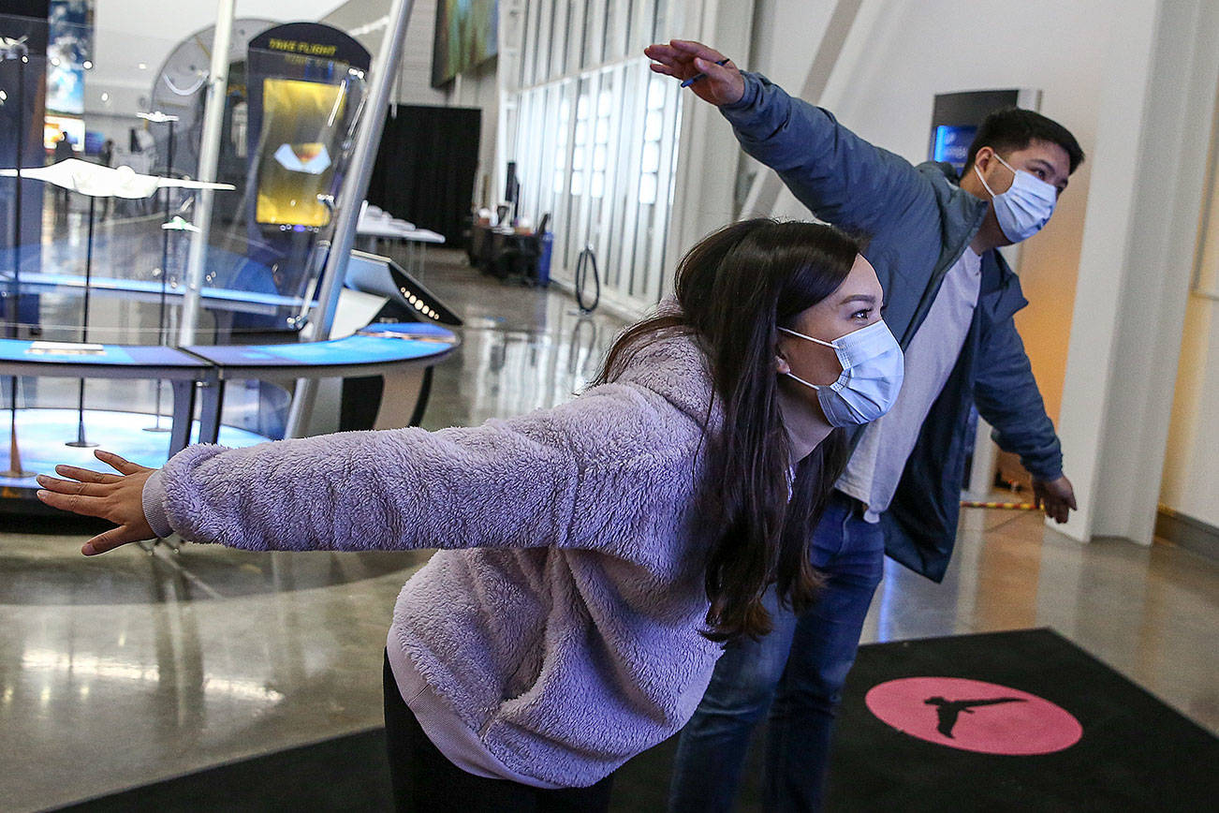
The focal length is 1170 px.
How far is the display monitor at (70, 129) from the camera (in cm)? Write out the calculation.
Opposite edges: (43, 132), (85, 132)
Actual size: about 16.3 cm
Size in pixels = 85 - 43 = 42 px
Depth = focal length * actual size / size in pixels = 1170 * 16.3 / 42 = 454.1 cm
